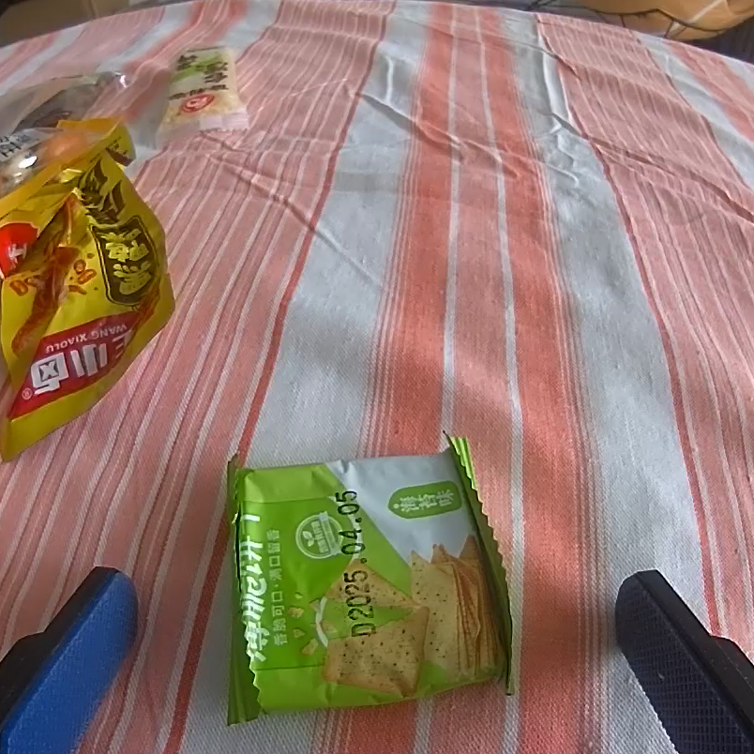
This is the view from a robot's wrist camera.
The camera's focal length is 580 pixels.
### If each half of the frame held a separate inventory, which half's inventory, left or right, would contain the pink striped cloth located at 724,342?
Right.

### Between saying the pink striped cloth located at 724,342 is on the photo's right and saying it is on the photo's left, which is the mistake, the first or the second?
The second.

